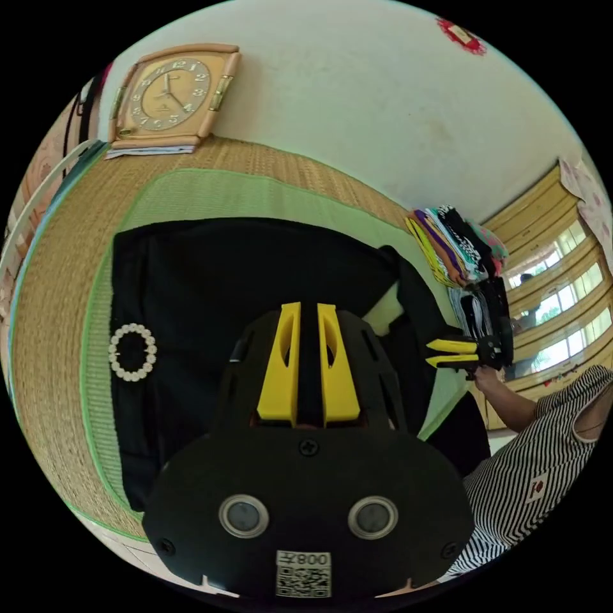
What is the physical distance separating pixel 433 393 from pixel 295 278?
486 millimetres

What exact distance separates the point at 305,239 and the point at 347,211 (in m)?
0.27

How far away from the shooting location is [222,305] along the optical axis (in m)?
0.24

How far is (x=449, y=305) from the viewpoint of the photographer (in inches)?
27.58

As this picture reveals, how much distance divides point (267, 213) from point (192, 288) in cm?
24.6

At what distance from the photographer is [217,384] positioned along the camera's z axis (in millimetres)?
195

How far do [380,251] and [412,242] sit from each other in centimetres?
39.6

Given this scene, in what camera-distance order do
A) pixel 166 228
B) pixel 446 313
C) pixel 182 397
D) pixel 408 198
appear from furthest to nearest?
pixel 408 198
pixel 446 313
pixel 166 228
pixel 182 397

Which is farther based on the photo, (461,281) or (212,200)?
(461,281)

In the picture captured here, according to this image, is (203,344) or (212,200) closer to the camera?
(203,344)

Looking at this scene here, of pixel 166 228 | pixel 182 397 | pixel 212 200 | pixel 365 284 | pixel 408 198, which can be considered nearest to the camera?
pixel 182 397

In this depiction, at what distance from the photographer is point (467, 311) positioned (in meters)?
0.66

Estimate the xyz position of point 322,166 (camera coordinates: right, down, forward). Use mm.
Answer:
(56, -604, 601)

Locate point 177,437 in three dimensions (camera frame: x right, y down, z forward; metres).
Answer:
(-0.159, 0.152, 0.150)

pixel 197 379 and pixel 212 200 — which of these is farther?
pixel 212 200

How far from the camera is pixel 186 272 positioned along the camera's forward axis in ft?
0.74

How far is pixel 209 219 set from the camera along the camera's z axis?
279 millimetres

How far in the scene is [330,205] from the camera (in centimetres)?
49.9

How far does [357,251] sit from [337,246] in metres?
0.07

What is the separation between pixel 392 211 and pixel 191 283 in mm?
935

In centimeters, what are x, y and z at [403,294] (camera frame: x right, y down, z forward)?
(26.8, -5.0, 46.7)

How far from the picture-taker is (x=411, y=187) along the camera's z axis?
2.531 feet

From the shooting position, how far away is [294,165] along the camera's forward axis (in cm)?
51.1
